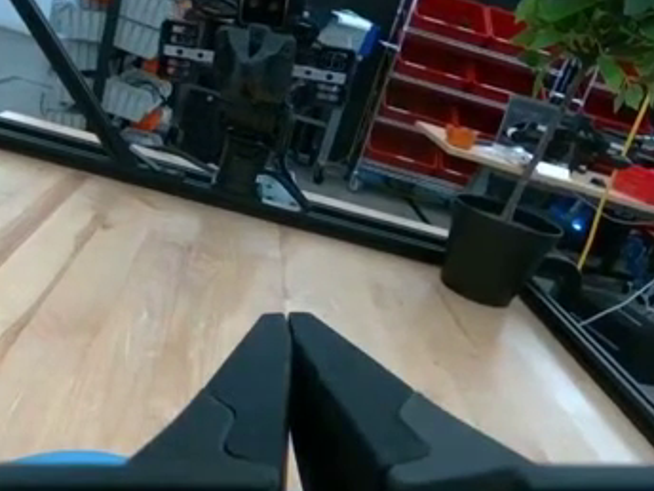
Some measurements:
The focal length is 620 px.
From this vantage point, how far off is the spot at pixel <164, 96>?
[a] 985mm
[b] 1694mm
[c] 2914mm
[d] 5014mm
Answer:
[c]
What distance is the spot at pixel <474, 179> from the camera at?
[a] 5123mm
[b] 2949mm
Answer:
[b]
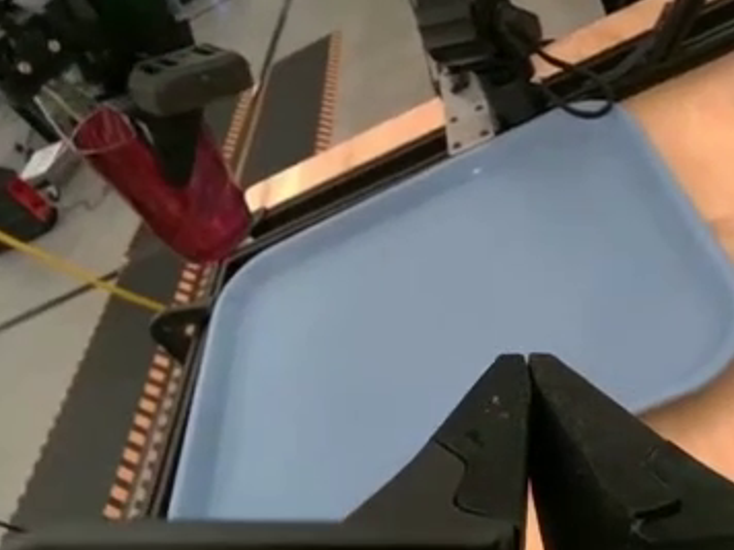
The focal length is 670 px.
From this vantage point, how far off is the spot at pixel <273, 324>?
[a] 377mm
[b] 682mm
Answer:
[b]
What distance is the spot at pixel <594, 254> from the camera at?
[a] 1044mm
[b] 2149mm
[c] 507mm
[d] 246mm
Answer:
[c]
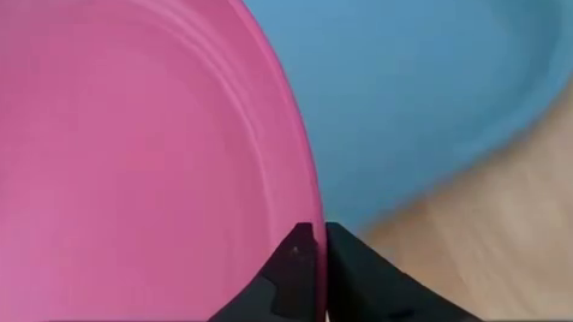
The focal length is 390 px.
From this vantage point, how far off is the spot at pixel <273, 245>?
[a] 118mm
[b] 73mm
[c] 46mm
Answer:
[a]
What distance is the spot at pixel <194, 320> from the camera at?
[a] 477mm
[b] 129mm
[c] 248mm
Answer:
[b]
